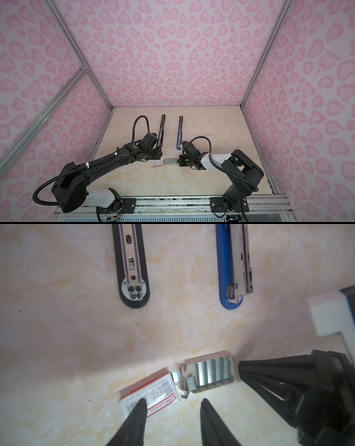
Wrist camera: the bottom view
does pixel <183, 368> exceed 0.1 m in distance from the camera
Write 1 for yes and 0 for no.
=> 1
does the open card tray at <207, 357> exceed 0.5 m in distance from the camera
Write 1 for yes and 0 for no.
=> 0
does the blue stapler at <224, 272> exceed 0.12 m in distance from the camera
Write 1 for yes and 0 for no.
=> 1
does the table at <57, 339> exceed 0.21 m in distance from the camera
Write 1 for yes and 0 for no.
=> 0
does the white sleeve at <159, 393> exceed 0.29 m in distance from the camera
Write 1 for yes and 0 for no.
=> 0
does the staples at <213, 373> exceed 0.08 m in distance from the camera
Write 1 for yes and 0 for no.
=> 1
